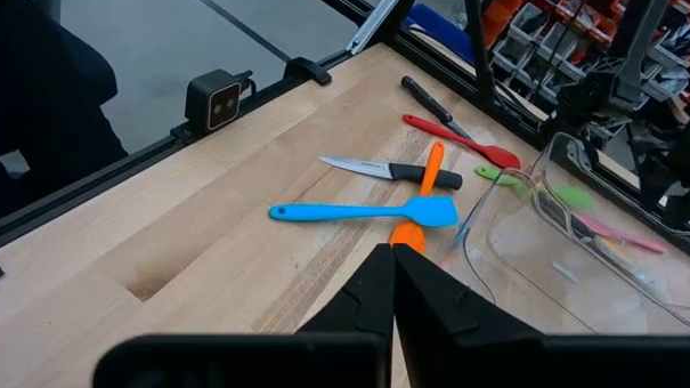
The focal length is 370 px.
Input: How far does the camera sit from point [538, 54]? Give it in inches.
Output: 86.4in
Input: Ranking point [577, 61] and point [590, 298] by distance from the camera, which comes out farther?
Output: point [577, 61]
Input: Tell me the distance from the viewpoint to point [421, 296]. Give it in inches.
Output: 2.8in
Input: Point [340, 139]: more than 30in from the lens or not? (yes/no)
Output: no
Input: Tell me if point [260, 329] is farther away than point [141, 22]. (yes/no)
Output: no
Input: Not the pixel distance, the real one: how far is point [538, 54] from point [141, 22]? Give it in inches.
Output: 88.9in
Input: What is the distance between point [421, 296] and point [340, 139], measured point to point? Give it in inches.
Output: 15.6in
